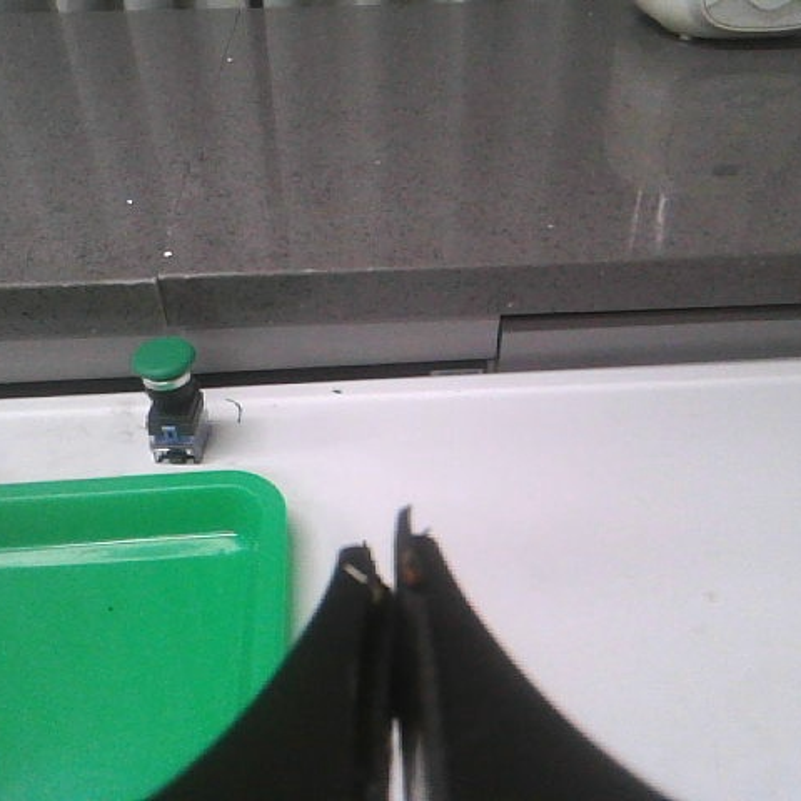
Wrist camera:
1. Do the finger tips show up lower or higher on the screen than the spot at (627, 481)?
Lower.
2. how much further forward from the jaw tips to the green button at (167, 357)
Approx. 36.8 centimeters.
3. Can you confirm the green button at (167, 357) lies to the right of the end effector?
No.
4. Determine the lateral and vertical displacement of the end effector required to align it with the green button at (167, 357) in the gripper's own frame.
Left: 13.0 centimeters, down: 8.9 centimeters.
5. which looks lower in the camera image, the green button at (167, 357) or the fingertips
The fingertips.
